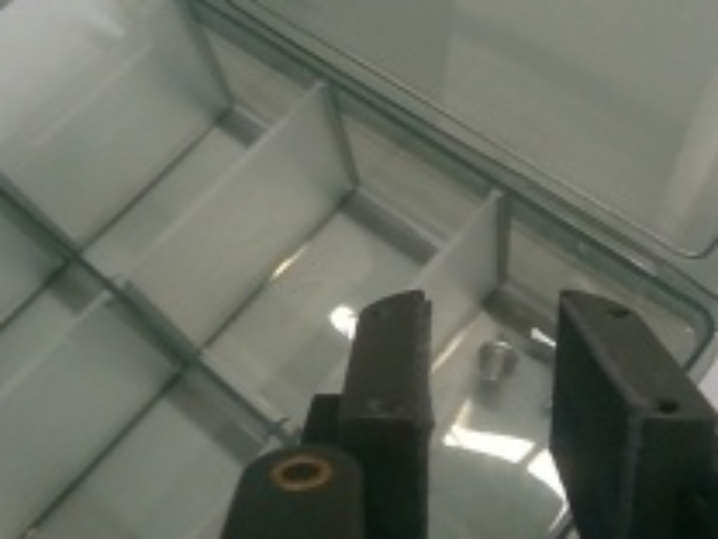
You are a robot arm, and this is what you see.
closer: point 647,74 or the small metal screw seen at 488,364: The small metal screw seen at 488,364
point 112,464 range from camera: 7.0 in
depth at the box seen at 74,257: 7.9 in
point 436,25 depth from viewpoint: 8.7 in
nearer of point 50,336 and point 412,378: Point 412,378
the box seen at 74,257 distance from the small metal screw seen at 488,364: 4.3 in
